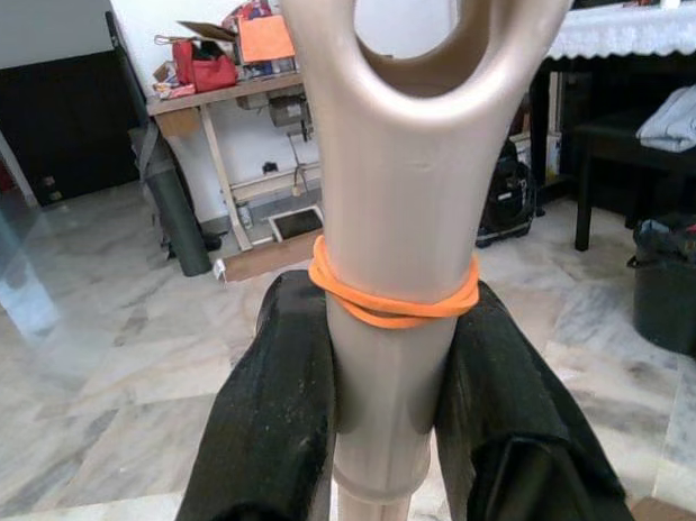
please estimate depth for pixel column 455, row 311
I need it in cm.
Looks like 6.4 cm.
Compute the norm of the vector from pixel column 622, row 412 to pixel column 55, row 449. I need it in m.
It comes to 1.414 m.
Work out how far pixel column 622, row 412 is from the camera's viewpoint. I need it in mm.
1021 mm.
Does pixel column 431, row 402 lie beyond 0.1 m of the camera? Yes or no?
no
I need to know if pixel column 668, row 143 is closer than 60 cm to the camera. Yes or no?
no
